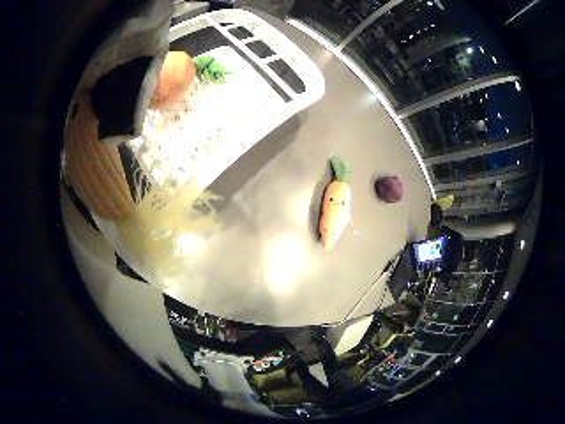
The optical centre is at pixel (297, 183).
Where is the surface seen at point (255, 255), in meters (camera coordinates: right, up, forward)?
(-0.090, -0.160, 0.234)

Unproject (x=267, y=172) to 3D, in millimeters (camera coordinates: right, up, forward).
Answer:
(-67, 8, 271)

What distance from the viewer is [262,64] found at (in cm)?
15.5

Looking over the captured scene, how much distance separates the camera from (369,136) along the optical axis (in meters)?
0.462

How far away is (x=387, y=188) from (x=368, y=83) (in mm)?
1550

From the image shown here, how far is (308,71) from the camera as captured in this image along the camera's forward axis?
7.91 inches

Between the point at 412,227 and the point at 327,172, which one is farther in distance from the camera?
the point at 412,227

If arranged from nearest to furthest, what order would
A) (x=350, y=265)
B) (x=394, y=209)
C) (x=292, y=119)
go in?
(x=292, y=119)
(x=350, y=265)
(x=394, y=209)

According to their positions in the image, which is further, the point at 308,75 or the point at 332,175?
the point at 332,175

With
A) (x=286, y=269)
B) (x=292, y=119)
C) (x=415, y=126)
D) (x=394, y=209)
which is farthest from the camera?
(x=415, y=126)

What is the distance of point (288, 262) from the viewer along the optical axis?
0.262 metres

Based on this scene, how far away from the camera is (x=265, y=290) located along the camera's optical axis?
226 mm

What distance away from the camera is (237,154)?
0.132m

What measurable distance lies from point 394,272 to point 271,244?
25.63 inches

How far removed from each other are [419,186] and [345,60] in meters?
1.458

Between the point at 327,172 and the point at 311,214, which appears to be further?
the point at 327,172

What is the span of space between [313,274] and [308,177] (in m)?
0.249

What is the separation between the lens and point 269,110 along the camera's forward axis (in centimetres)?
25.4

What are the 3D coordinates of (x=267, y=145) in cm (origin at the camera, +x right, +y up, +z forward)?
(-7.0, 6.5, 27.8)

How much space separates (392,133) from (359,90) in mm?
281

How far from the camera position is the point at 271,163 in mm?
277

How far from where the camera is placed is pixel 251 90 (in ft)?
0.797

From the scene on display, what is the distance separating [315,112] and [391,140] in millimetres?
445
